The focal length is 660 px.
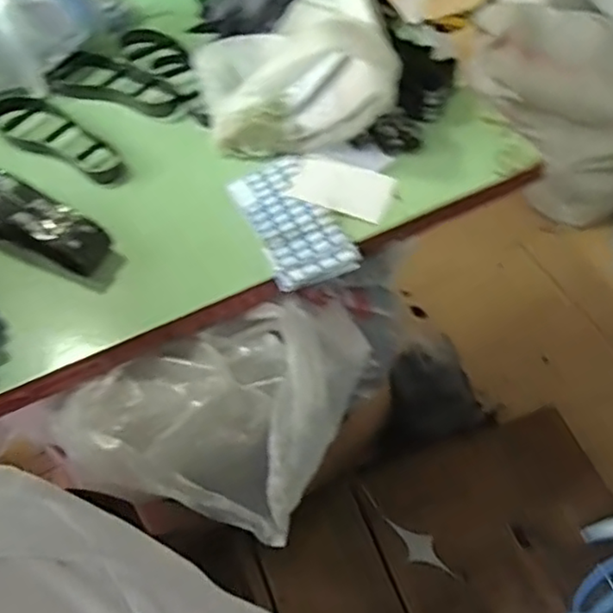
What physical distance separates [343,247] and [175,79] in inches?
18.95

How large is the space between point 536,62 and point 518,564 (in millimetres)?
1281

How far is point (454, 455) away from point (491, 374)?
352 millimetres

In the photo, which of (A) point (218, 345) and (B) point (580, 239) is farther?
(B) point (580, 239)

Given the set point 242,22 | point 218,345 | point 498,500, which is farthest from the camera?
point 498,500

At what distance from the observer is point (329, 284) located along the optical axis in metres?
1.057

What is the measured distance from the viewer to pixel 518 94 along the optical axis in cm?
184.5

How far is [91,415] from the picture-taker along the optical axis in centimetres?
90.0

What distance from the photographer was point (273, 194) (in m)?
1.058

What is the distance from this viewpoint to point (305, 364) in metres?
0.975

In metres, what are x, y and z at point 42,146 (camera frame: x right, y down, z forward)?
(-0.432, -0.262, 1.095)

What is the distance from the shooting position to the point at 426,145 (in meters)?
1.117

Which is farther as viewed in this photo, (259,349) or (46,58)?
(46,58)

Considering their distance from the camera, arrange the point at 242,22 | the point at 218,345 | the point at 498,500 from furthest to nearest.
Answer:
the point at 498,500 → the point at 242,22 → the point at 218,345

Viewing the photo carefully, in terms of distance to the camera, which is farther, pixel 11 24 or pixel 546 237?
pixel 546 237

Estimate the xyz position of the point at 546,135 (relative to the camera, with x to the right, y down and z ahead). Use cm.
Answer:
(67.1, -47.8, 184.6)

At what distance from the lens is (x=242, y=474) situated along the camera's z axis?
3.386 feet

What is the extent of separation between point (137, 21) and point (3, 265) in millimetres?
566

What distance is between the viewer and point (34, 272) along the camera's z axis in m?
1.053

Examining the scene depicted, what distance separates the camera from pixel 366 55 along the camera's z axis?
101.4 cm

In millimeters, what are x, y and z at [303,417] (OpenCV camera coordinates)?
(-5, 159, 943)

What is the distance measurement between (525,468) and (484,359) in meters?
0.411

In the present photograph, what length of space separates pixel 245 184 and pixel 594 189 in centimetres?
120.1
